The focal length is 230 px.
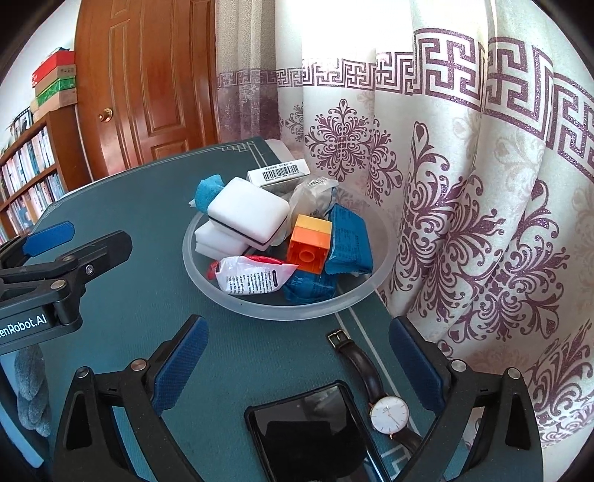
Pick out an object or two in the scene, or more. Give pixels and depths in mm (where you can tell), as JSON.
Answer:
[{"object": "frosted clear plastic bowl", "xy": [260, 307]}, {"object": "black phone", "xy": [312, 433], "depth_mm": 116}, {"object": "bookshelf", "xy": [26, 185]}, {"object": "patterned curtain", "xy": [464, 185]}, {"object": "white barcoded box", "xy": [278, 174], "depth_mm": 218}, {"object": "wristwatch", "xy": [386, 411], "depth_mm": 126}]

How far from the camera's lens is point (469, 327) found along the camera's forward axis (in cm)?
14.0

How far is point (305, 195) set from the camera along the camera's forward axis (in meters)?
0.213

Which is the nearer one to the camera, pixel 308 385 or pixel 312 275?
pixel 308 385

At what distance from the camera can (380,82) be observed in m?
0.189

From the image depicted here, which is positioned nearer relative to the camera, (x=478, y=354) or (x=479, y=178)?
(x=479, y=178)

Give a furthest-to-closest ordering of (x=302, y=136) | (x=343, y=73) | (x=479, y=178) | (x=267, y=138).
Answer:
(x=267, y=138), (x=302, y=136), (x=343, y=73), (x=479, y=178)

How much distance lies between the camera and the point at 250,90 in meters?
0.498

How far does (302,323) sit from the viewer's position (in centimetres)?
19.2

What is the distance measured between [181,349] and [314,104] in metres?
0.356

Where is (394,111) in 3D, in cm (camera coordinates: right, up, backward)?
(10.1, 14.7, -19.2)

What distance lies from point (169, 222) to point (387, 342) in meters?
0.319

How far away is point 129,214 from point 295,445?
41.4cm

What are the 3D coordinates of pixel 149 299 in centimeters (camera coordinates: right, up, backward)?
(-15.8, -5.1, -20.2)

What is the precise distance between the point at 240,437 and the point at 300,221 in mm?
180

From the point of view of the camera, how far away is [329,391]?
0.140m

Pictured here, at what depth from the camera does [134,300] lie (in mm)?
199

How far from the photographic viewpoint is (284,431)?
11.8 cm
